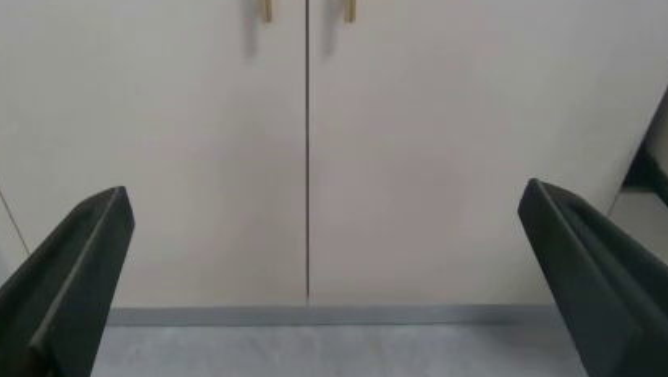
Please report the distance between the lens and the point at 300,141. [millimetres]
657 mm
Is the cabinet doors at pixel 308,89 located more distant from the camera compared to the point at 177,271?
no
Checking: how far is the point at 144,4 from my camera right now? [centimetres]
54.2 cm
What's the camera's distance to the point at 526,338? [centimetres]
93.2 cm
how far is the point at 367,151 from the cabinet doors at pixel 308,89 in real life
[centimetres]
11.3 cm
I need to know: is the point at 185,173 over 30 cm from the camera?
yes
